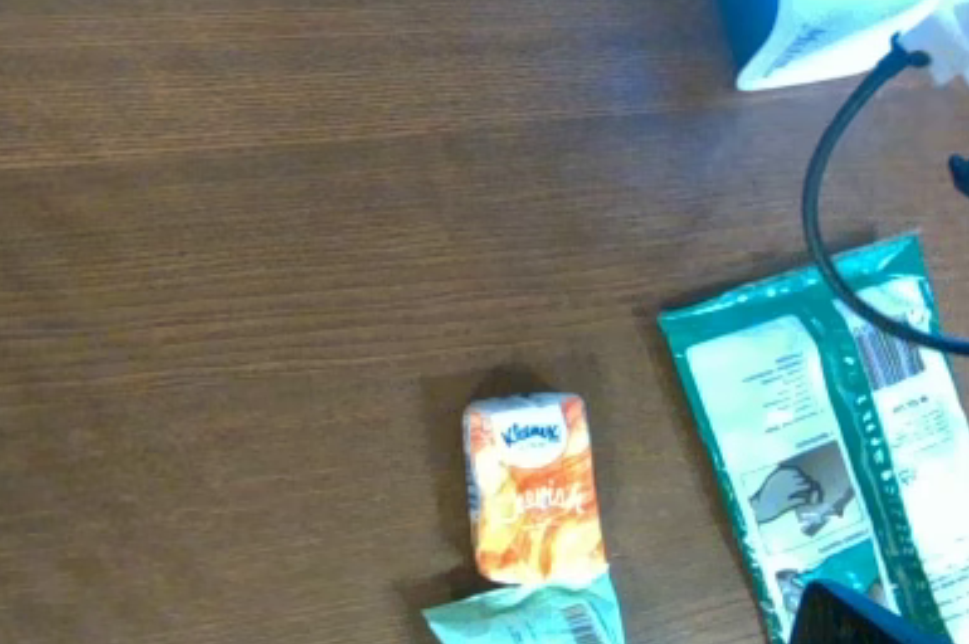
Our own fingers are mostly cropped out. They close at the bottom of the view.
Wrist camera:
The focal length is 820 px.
(1) For the small orange tissue pack at x=527, y=433, what's the left/right correction for the gripper in m?
Solution: right: 0.057 m
(2) State the distance between the gripper fingertips and the barcode at x=582, y=627. Give it in m.
Solution: about 0.272 m
(3) Please estimate how far the small orange tissue pack at x=527, y=433 lies ahead of the gripper tips along its pointing axis. Give it in m.
Solution: about 0.225 m
(4) Could you estimate how far the pale green packet at x=834, y=428 is from the fingertips of the gripper in m?
Solution: about 0.349 m
